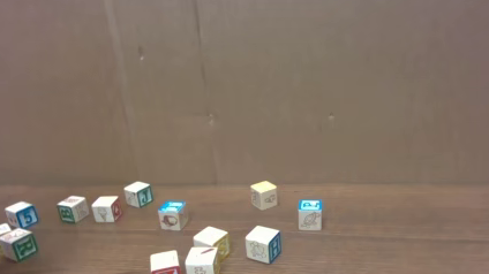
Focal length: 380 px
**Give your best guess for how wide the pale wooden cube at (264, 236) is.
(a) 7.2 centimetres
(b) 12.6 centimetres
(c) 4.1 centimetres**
c

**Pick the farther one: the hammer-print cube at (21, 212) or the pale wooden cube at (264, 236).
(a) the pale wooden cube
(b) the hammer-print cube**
b

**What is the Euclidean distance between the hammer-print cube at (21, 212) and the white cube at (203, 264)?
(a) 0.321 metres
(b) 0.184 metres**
a

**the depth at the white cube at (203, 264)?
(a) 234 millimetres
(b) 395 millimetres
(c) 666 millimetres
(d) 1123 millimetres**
b

